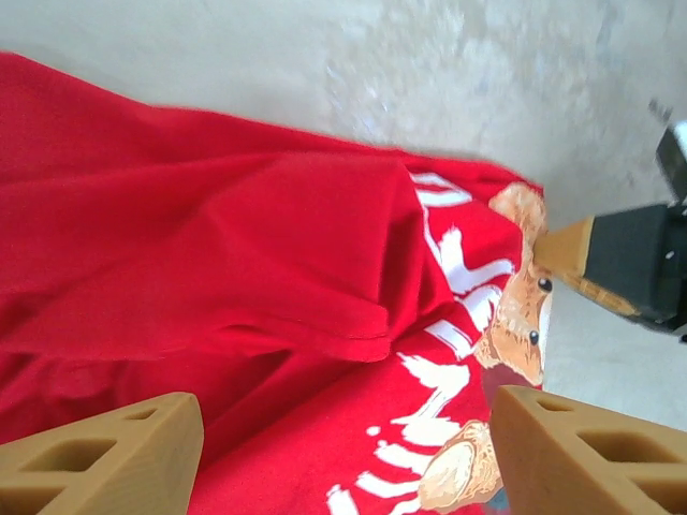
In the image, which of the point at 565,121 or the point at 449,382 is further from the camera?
the point at 565,121

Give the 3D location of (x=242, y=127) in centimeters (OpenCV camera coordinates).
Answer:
(-4.5, -6.0, 19.5)

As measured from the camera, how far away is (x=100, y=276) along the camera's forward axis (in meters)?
0.160

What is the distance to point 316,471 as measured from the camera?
169 mm

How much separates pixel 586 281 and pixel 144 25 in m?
0.262

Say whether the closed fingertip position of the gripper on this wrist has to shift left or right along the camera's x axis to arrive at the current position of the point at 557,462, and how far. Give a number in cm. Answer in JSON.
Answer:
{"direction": "right", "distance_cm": 3.5}

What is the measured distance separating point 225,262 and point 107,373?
69 millimetres

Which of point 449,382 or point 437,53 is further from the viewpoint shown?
point 437,53

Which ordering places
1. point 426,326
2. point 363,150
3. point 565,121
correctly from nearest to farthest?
1. point 426,326
2. point 363,150
3. point 565,121

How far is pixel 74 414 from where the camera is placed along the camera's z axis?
0.519 ft

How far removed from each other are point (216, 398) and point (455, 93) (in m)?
0.220

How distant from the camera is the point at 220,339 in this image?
16.1 centimetres

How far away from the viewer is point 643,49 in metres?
0.339

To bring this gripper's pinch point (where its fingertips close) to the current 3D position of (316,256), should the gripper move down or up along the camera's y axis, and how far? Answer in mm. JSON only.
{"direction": "up", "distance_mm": 33}

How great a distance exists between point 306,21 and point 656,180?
0.308m

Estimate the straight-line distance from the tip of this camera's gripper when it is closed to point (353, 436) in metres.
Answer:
0.088

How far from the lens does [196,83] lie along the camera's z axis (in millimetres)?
198

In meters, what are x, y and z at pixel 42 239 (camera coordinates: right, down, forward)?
(-0.116, -0.006, 0.162)

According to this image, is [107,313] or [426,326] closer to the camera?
[107,313]

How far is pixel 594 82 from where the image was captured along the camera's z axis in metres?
0.313

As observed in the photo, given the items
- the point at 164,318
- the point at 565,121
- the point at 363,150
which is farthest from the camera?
the point at 565,121

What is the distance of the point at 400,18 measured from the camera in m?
0.246

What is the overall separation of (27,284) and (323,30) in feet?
0.611

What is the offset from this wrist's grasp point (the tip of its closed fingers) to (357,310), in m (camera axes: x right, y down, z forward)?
(0.006, -0.014, 0.059)

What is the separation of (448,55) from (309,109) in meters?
0.104

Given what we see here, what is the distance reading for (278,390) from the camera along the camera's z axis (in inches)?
6.87

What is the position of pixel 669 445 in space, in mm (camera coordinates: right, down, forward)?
(51, 30, 65)
